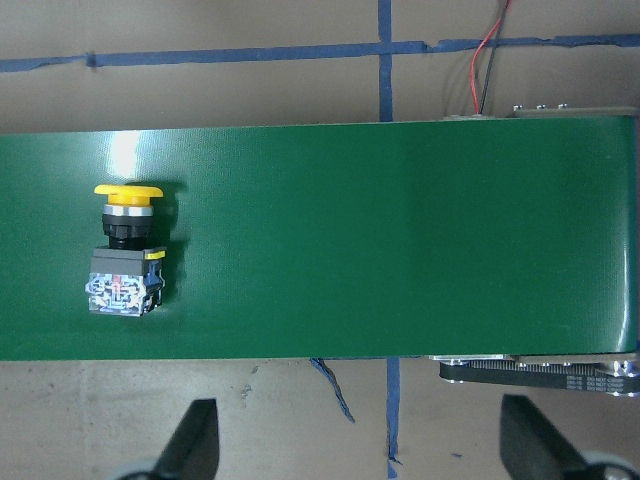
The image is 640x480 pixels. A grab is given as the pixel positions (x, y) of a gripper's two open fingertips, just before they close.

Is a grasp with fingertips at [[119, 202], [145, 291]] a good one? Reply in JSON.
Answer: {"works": false, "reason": "too_narrow"}

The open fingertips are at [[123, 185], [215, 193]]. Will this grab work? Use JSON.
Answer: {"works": false, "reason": "finger_hits_object"}

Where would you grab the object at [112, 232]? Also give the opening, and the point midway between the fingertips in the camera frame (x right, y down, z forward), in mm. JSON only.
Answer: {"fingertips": [[83, 248], [182, 262]], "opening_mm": 65, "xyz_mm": [-122, 10, 300]}

